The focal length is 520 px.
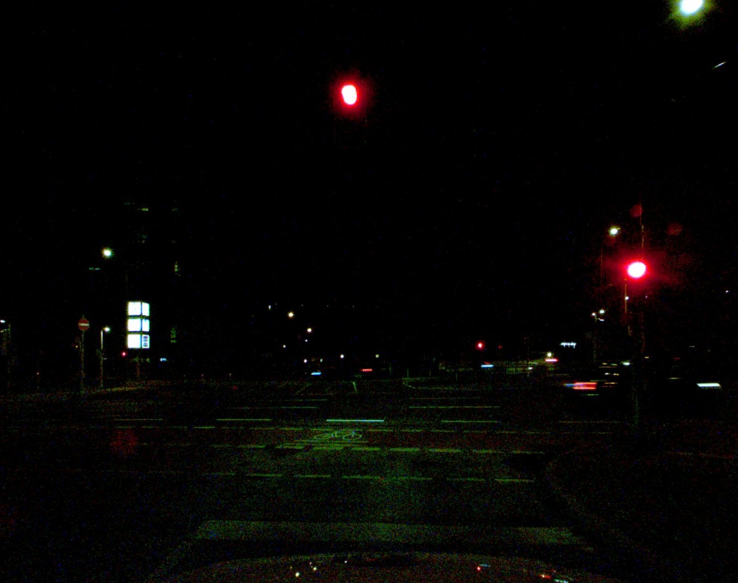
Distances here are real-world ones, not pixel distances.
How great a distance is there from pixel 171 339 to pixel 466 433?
178ft

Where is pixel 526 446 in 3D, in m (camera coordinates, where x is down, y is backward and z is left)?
(2.82, -9.28, -2.90)

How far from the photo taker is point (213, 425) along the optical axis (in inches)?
472

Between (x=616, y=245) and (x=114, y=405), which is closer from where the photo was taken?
(x=114, y=405)

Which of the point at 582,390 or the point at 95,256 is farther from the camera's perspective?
the point at 95,256

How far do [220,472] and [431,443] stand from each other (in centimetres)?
410

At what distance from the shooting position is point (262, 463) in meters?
7.52

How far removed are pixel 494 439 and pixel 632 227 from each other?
176 inches

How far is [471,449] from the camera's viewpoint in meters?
8.81

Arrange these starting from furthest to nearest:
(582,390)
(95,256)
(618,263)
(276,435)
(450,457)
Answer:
(95,256), (618,263), (582,390), (276,435), (450,457)

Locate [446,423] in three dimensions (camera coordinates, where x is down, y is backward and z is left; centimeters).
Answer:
(324, -1251, -190)

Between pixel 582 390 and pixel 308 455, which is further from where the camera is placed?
pixel 582 390

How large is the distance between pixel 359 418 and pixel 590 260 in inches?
1724

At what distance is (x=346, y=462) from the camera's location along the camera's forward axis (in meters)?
7.54

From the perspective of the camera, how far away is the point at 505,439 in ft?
32.3

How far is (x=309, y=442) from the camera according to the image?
9410 mm

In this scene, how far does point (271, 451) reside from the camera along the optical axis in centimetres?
852

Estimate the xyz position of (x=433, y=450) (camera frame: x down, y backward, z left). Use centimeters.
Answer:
(272, -867, -111)

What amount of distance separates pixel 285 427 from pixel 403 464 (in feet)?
15.9

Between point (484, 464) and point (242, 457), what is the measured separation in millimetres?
3780

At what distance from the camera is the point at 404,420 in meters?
13.1

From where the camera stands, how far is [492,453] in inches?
333

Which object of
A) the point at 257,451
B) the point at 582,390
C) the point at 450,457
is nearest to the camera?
the point at 450,457
